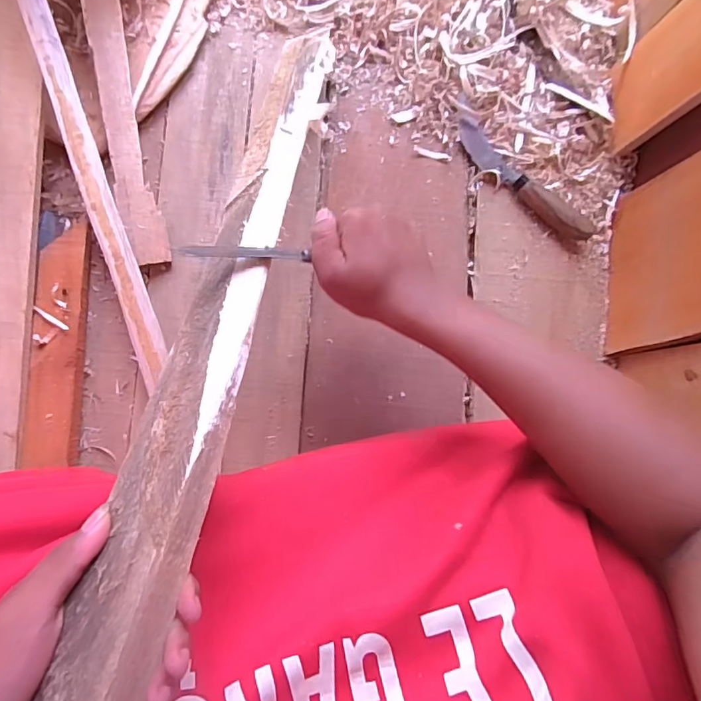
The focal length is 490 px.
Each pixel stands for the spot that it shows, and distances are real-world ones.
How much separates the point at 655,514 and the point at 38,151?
59.3cm

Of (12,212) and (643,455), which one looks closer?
(643,455)

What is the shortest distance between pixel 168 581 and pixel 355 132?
50.8cm

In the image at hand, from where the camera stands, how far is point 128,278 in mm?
467

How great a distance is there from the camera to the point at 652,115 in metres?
0.545

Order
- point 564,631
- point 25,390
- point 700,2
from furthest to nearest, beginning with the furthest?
point 700,2 > point 25,390 > point 564,631

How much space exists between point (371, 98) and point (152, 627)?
56.8cm

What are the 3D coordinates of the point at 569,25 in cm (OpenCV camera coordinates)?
(25.3, -38.6, 62.2)

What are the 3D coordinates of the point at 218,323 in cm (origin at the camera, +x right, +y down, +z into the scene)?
(-9.3, -1.8, 33.1)

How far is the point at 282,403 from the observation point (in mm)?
514

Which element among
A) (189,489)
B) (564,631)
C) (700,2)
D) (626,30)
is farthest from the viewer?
(626,30)

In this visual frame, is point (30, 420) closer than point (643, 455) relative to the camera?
No

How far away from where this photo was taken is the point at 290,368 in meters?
0.519

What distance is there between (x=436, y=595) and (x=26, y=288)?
44.6 centimetres

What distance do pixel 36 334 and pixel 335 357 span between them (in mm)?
302

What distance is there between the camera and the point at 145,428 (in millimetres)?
294

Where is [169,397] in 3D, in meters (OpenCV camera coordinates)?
(-0.120, 0.031, 0.307)

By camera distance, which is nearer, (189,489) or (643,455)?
(189,489)

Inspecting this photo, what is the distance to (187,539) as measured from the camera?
261 mm

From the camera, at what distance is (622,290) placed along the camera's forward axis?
0.569 m

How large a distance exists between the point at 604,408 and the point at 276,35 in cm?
53.4

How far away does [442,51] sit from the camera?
1.853ft

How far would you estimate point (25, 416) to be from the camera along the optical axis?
17.17 inches
